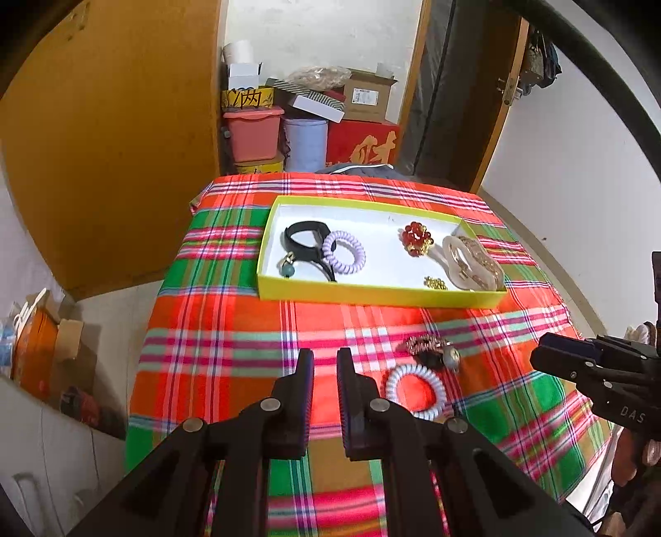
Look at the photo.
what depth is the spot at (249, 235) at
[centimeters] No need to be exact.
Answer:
30
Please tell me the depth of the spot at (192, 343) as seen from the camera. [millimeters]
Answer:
199
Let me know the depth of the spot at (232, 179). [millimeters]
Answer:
409
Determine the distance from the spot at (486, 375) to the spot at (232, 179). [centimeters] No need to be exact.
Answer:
48
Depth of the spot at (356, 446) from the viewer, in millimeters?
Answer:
65
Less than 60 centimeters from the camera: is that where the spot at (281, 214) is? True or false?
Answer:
True
